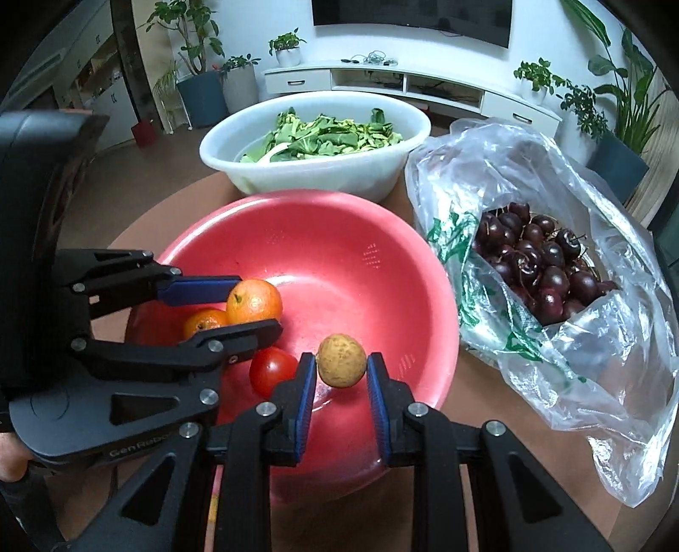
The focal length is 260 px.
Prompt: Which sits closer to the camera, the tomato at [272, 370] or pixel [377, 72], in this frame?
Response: tomato at [272, 370]

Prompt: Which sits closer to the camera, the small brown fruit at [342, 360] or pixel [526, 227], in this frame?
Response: small brown fruit at [342, 360]

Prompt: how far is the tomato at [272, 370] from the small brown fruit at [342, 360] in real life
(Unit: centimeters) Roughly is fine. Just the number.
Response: 5

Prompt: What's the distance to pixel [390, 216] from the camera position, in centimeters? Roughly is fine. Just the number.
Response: 16

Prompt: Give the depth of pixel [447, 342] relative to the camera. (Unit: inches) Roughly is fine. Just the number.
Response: 5

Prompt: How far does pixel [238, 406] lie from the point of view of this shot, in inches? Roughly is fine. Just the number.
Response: 6

